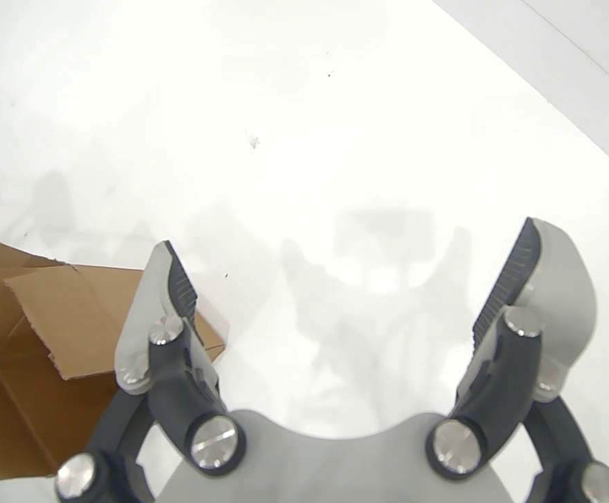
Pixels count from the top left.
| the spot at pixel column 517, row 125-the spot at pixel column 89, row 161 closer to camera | the spot at pixel column 517, row 125 |
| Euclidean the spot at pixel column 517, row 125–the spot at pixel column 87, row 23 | 40.7 cm |
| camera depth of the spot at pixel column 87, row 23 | 31.0 cm |
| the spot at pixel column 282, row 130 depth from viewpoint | 24.5 cm |
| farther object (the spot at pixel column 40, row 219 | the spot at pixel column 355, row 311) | the spot at pixel column 40, row 219 |
